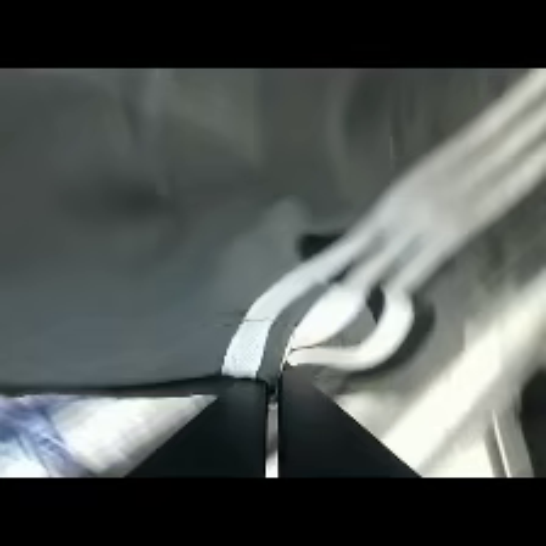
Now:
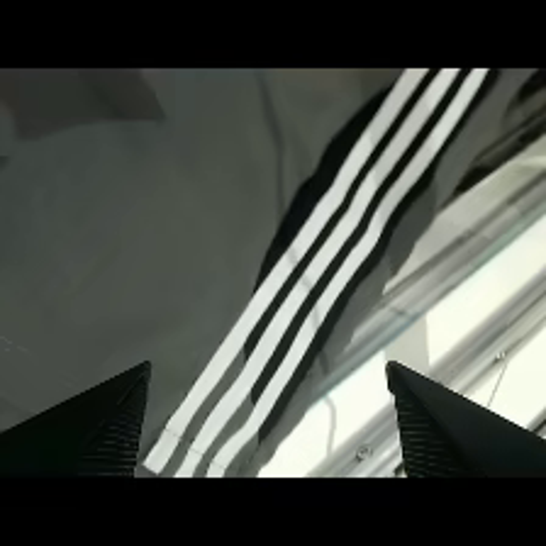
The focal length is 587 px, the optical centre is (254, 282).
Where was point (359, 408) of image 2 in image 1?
out of view
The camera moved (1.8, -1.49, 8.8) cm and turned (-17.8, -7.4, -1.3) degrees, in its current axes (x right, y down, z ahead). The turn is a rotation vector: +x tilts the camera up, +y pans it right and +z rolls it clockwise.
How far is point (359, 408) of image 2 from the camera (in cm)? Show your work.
In image 1: out of view, so can't triangulate
Depth ≈ 36.3 cm
